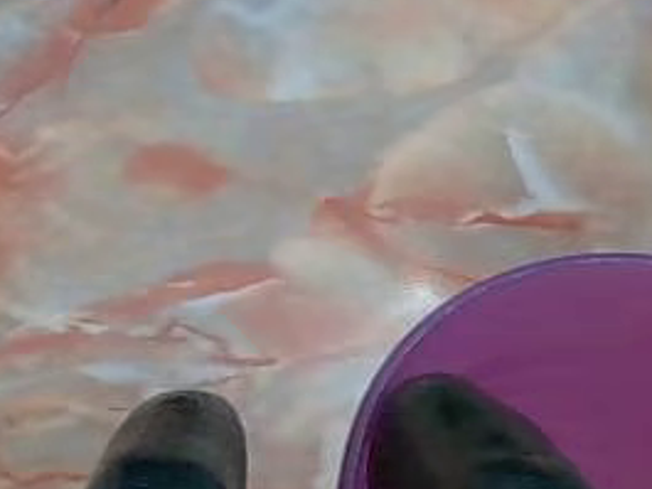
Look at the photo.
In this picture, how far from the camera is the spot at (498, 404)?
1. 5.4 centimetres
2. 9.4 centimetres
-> 2. 9.4 centimetres
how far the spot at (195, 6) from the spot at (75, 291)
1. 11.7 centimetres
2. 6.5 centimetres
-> 1. 11.7 centimetres
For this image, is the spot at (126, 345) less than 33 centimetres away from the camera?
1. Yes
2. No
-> 1. Yes
